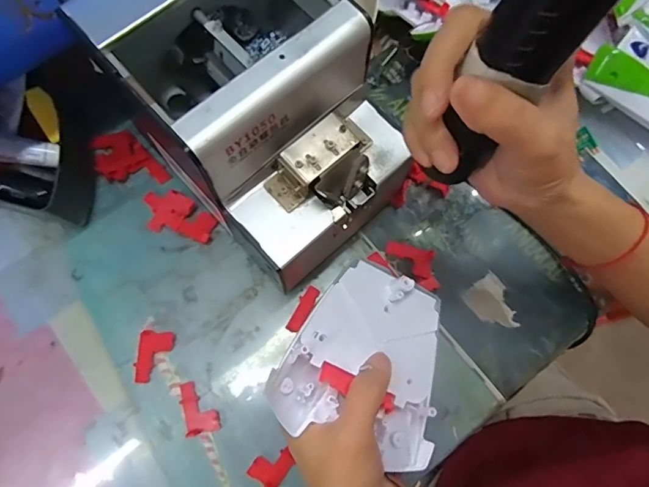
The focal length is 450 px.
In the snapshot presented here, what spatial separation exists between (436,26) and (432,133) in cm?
20.6

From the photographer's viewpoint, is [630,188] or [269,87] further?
[630,188]

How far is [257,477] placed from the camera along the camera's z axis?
0.304m

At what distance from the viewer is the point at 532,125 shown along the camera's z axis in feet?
0.591

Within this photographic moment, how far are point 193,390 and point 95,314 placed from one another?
0.311ft

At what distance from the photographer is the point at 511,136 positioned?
18.1cm

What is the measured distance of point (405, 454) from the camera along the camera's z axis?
0.261m

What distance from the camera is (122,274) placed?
0.350m

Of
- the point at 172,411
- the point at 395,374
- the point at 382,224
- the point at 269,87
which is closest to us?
the point at 269,87

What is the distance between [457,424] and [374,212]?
0.560ft

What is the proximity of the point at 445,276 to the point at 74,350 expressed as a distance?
0.285m

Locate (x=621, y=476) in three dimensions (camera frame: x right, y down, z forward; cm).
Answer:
(21.0, 16.5, 31.9)

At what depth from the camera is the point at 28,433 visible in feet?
1.036

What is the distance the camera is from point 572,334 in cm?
34.5

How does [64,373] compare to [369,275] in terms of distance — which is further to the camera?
[64,373]

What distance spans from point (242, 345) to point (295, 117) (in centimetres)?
17.1

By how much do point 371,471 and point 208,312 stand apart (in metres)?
0.167

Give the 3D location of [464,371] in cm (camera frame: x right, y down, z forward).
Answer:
(10.5, 9.6, 33.7)

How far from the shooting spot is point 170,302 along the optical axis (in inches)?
13.53

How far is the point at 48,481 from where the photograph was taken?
0.309m

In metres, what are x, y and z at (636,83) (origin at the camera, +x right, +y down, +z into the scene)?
(0.249, -0.128, 0.360)

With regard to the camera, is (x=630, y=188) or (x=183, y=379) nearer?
(x=183, y=379)

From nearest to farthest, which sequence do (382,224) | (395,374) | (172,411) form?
1. (395,374)
2. (172,411)
3. (382,224)
